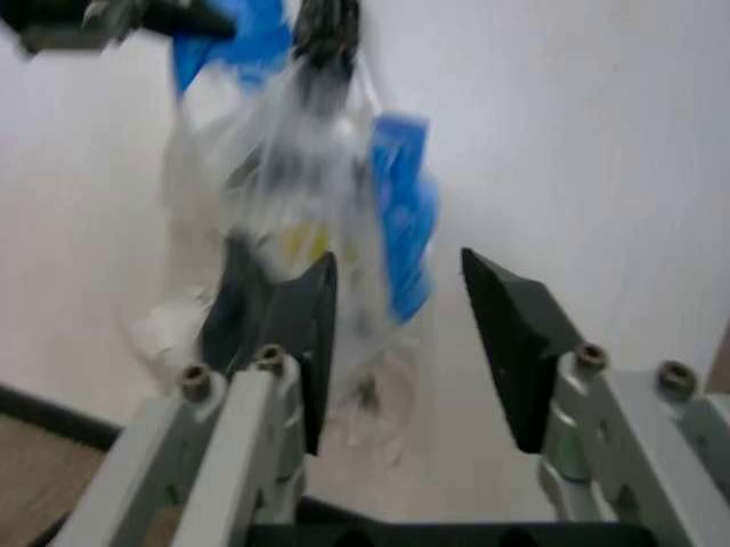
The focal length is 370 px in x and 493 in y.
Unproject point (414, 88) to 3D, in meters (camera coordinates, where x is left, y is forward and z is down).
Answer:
(-0.062, 0.442, -0.167)

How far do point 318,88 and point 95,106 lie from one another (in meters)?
0.353

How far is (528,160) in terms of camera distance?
1.426 feet

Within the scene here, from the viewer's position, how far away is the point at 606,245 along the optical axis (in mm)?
438

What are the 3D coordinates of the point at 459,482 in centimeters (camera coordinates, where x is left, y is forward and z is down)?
(-14.4, 55.4, 23.4)

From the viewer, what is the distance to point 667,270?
43.1 cm

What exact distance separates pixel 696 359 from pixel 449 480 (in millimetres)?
333

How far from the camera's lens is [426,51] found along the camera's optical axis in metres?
0.430

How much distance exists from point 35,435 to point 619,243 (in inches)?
39.31

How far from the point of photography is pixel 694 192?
40.8 cm

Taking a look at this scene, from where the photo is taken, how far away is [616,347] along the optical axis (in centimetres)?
46.2

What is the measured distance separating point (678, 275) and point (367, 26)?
425mm

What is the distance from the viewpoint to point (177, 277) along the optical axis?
1.607 ft

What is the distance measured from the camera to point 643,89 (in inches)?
15.58

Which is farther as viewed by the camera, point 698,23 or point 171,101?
point 171,101

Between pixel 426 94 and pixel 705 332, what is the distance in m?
0.396

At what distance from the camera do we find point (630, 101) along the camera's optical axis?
1.315 ft

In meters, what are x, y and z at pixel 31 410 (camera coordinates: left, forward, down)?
(0.642, 0.708, 0.198)

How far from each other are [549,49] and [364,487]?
519 mm
